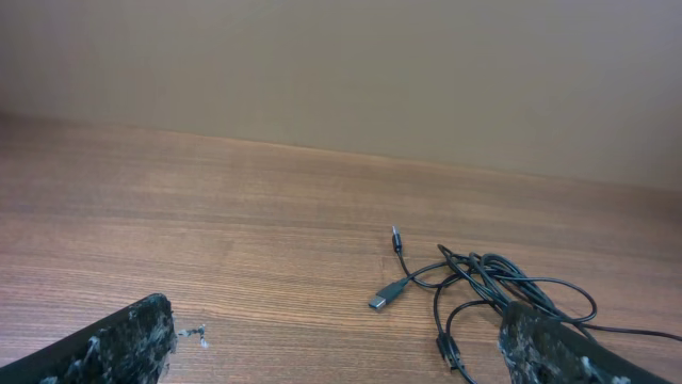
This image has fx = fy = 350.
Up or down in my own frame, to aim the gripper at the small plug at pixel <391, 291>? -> down
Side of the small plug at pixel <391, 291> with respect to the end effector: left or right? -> right
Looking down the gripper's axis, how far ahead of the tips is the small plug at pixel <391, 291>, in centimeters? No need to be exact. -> around 19 cm
